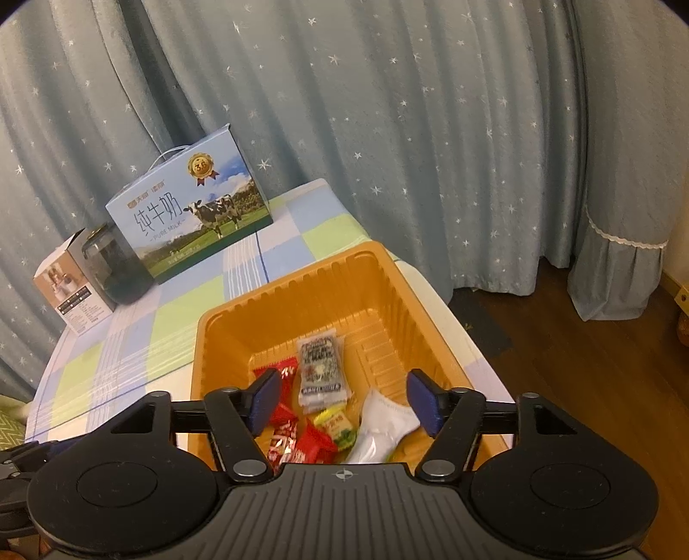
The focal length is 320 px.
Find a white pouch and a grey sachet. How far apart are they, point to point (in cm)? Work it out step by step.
White pouch: pixel (379, 424), depth ≈ 23.1 cm
Grey sachet: pixel (321, 366), depth ≈ 29.2 cm
Gap in the image plane ≈ 5.8 cm
Depth gap = 29.2 - 23.1 = 6.1 cm
Straight-line distance = √(gap in the image plane² + depth gap²) = √(5.8² + 6.1²) = 8.4 cm
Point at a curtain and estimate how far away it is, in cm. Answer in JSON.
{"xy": [431, 129], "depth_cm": 83.4}
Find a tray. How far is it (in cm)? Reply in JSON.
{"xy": [302, 297], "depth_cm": 34.1}
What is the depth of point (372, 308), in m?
0.35
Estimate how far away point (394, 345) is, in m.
0.31
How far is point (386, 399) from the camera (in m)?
0.26
